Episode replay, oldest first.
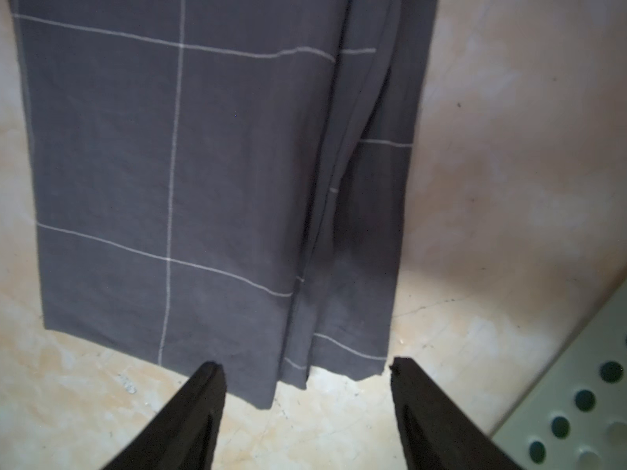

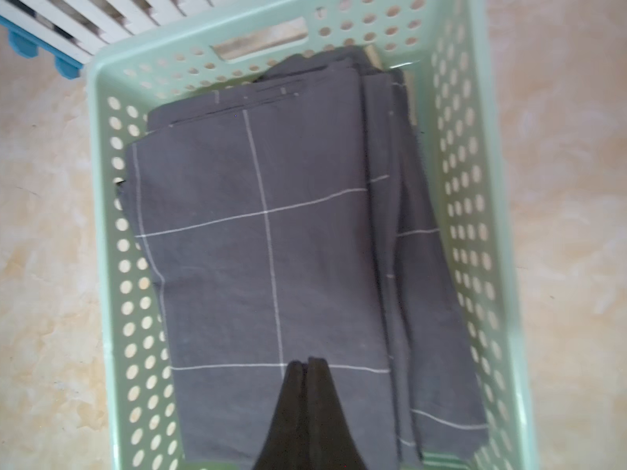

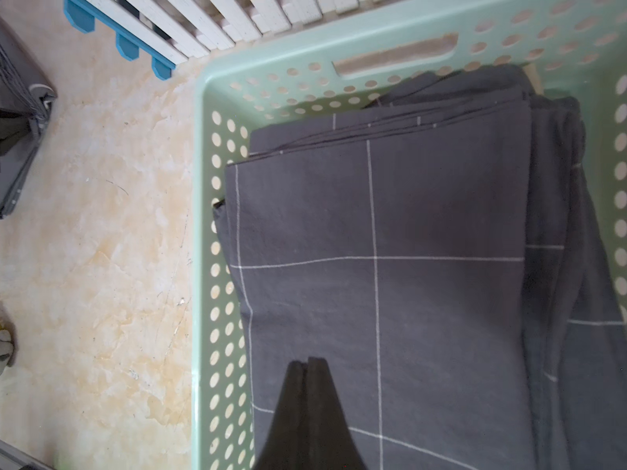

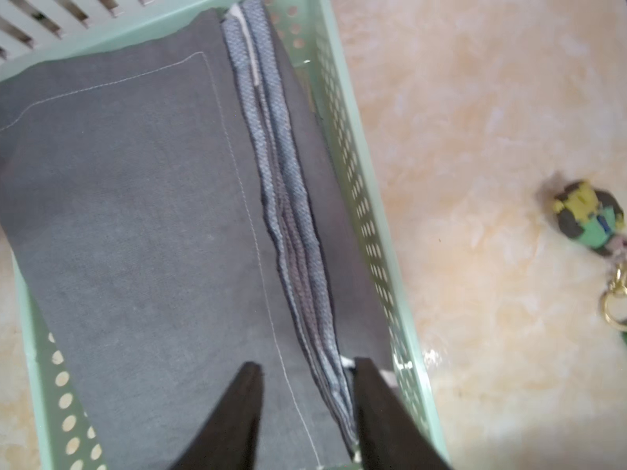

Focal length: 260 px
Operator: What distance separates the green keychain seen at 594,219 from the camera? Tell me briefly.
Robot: Approximately 20.5 cm.
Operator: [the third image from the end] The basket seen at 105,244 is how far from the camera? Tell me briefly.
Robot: Roughly 17.7 cm.
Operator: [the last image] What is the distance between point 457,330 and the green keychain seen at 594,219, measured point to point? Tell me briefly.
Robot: Just about 12.4 cm.
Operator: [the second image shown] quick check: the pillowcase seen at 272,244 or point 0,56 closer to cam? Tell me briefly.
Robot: The pillowcase seen at 272,244.
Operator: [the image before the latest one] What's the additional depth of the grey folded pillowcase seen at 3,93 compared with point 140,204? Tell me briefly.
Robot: 5.8 cm, approximately.
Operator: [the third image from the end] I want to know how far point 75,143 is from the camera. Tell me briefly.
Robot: 28.6 cm from the camera.
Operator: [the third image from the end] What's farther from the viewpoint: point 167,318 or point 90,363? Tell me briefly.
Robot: Farther: point 90,363
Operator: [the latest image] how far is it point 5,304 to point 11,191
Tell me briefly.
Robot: Estimated: 20.1 cm.
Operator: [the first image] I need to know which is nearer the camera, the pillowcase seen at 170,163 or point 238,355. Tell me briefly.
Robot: The pillowcase seen at 170,163, I think.
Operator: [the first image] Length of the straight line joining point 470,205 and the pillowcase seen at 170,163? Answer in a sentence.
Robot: That's roughly 14.3 cm.
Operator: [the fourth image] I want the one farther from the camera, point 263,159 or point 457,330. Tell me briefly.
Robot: Point 457,330, I'd say.
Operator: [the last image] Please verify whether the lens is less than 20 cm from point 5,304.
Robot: Nope.
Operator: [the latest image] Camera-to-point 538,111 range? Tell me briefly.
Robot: Roughly 23.8 cm.
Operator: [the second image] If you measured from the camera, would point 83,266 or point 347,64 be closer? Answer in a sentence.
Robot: The nearer one is point 347,64.
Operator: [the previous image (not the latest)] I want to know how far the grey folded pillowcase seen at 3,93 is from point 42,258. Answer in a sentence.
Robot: The distance is about 23.3 cm.
